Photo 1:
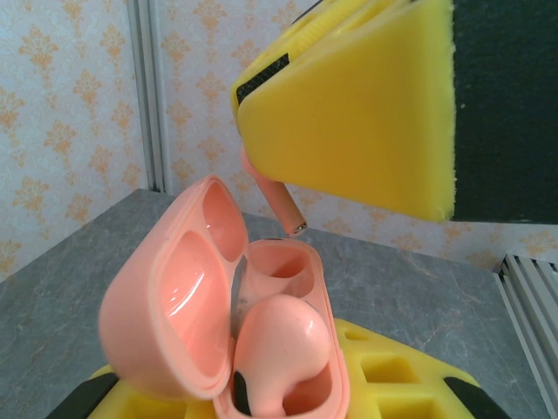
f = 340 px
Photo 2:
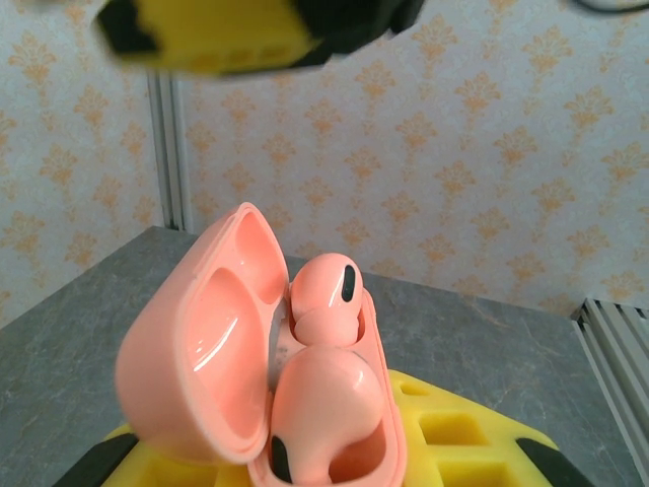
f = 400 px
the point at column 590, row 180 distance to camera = 0.554 metres
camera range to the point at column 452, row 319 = 0.560 metres
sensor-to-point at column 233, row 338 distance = 0.066 metres
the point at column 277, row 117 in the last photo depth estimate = 0.630 metres
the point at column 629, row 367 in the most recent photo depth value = 0.506 metres
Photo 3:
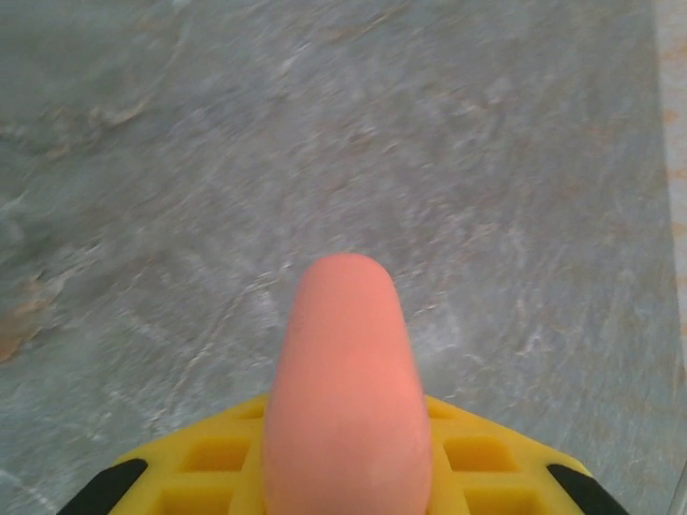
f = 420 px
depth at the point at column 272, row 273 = 0.148 metres
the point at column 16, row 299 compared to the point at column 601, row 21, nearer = the point at column 16, row 299
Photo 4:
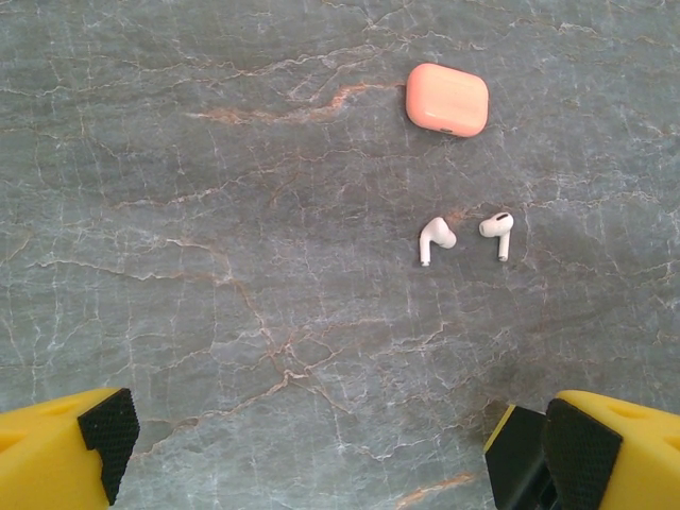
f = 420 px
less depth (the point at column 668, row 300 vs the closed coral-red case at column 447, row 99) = the closed coral-red case at column 447, row 99
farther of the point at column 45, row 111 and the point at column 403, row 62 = the point at column 403, row 62
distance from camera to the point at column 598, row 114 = 0.343 metres
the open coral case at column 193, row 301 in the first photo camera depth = 0.063 metres
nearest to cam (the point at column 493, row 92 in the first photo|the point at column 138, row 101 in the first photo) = the point at column 493, row 92 in the first photo
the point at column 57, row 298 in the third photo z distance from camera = 0.107 metres
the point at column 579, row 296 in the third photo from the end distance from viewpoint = 0.636 metres
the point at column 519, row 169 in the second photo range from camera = 0.572 metres
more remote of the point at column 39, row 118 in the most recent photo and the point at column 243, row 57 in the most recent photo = the point at column 243, row 57 in the most recent photo
